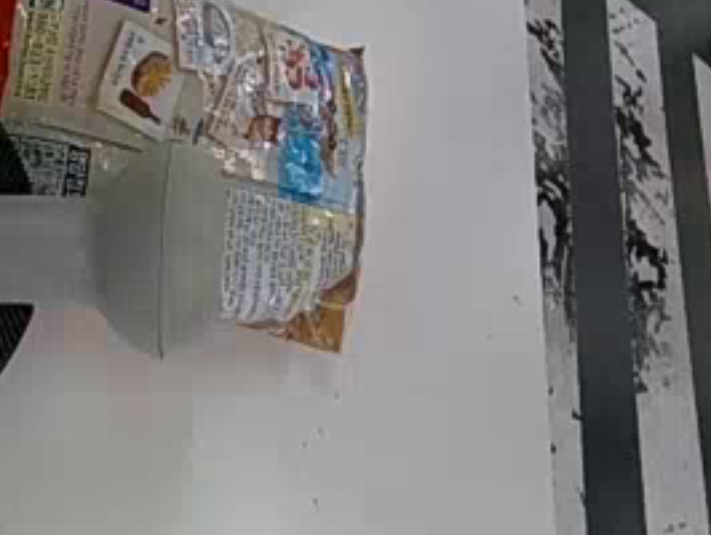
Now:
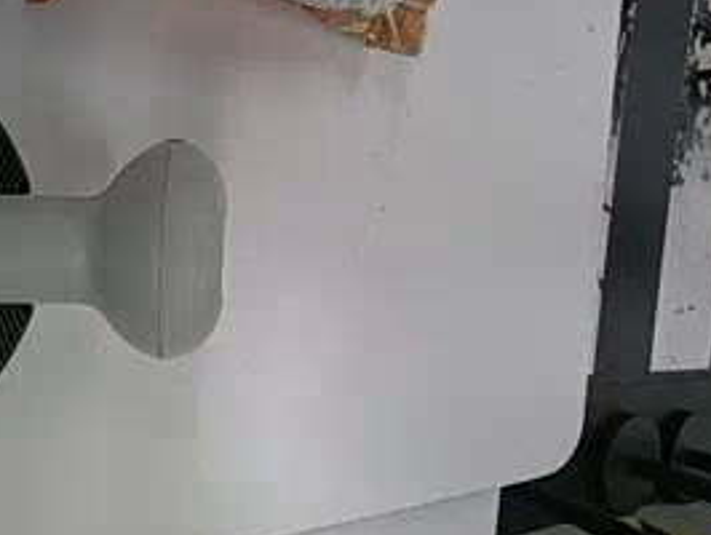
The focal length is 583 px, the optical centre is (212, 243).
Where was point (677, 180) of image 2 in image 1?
[640, 386]
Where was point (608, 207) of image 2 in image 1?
[576, 414]
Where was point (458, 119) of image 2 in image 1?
[389, 400]
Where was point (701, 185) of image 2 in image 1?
[664, 391]
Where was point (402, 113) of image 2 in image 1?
[330, 400]
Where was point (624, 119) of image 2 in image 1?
[578, 329]
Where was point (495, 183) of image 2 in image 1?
[433, 464]
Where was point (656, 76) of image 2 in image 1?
[601, 285]
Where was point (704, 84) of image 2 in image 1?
[647, 294]
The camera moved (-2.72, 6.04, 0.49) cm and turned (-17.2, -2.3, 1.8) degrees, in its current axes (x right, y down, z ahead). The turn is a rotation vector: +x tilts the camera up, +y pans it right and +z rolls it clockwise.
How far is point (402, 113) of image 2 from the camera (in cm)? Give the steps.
Same point in image 1: (330, 400)
Lens distortion: small
With the camera's turn undone = (330, 400) rotated by (17.2, 2.3, -1.8) degrees = (352, 218)
Disparity in y = 218 - 113 = 105 px
Pixels from centre = 218 - 243 = -25 px
Depth = (focal length * move down - pixels from centre * move ahead) / disparity = (583 * 6.04 - (-25) * 0.49) / 105 = (3521.32 - (-12.25)) / 105 = 3533.57 / 105 = 33.7 cm
